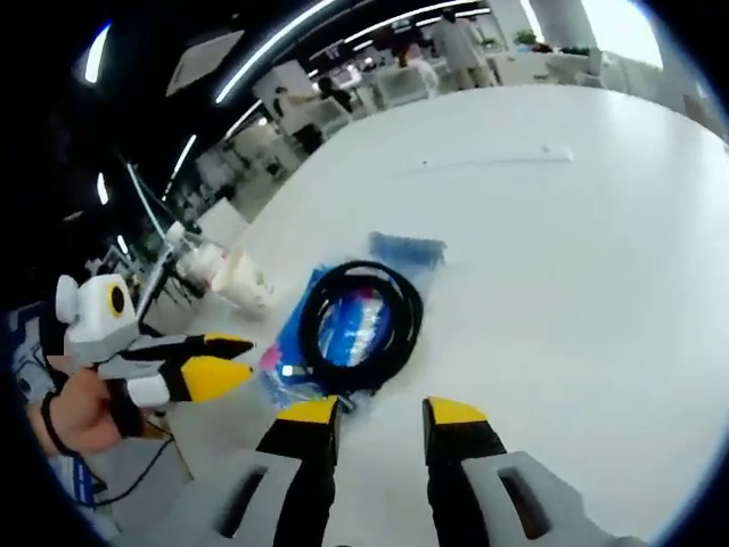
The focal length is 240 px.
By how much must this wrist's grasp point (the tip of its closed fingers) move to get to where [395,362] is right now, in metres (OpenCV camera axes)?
(0.003, 0.001, 0.038)

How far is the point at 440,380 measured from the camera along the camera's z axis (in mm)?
161

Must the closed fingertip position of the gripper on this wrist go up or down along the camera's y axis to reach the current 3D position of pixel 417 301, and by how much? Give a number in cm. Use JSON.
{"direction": "up", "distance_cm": 4.2}

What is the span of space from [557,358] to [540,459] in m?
0.071

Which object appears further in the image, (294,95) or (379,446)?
(294,95)

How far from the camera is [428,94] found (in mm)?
1672

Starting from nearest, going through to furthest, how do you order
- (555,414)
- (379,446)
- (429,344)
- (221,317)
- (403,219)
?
(555,414)
(379,446)
(429,344)
(403,219)
(221,317)

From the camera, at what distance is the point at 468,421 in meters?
0.084

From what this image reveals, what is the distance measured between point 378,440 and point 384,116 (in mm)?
916

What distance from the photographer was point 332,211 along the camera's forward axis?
39.5 centimetres

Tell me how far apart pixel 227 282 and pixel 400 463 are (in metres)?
0.263

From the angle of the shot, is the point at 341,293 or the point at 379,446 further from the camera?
the point at 341,293

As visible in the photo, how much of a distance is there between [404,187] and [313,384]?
11.40 inches

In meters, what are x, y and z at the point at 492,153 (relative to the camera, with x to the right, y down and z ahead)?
(0.177, -0.199, 0.297)

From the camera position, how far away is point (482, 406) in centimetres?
13.5

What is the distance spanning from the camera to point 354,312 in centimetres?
21.1

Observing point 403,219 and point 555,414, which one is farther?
point 403,219

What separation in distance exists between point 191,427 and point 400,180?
1.721ft

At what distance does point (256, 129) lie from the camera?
124.53 inches

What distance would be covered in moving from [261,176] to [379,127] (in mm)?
4030

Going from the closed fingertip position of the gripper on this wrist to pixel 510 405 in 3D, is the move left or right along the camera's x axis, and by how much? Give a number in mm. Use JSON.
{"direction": "right", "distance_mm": 77}

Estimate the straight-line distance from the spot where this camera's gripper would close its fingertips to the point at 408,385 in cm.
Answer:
4.8

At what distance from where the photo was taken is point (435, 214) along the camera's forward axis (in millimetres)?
268

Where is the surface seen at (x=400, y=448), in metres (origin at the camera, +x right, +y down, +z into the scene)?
(0.017, 0.116, 0.141)

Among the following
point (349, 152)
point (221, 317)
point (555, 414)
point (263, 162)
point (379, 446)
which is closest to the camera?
point (555, 414)

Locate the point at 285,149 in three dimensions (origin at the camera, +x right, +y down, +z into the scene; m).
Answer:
(-1.480, -2.192, 3.306)

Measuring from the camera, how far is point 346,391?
165mm
